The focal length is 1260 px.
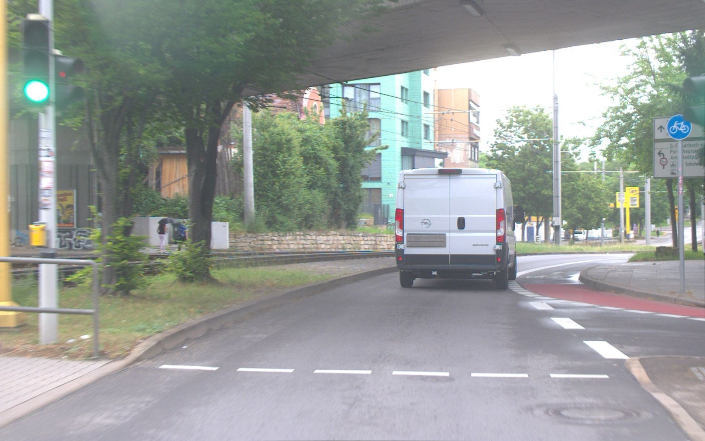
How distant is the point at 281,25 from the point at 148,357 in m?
5.74

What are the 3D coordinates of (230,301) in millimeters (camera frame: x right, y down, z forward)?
(-1626, 1149, 17118)

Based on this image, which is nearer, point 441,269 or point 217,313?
point 217,313

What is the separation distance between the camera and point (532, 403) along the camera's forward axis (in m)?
9.82

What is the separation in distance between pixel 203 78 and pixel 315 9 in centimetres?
208

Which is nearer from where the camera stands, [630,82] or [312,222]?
[630,82]

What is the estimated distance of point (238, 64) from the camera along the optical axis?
16.4 meters

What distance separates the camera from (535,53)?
122 feet

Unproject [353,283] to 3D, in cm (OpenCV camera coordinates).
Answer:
(5, 128, 2399)

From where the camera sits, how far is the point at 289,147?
245 feet

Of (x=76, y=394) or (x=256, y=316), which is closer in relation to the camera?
(x=76, y=394)

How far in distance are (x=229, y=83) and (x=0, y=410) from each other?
9.54 meters

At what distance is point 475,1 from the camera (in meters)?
29.6

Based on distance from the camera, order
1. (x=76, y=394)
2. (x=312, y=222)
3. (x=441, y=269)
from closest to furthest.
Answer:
(x=76, y=394), (x=441, y=269), (x=312, y=222)

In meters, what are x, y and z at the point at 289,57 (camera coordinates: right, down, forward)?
(-0.84, -2.16, 17.23)

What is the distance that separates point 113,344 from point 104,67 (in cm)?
319

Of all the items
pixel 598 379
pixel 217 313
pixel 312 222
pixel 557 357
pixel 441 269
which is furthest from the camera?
pixel 312 222

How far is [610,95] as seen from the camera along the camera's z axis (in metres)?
47.9

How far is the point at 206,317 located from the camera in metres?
15.0

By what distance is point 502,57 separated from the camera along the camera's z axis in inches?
1516

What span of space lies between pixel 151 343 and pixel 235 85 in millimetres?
6296

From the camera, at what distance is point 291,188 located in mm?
74703

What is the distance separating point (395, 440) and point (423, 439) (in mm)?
207
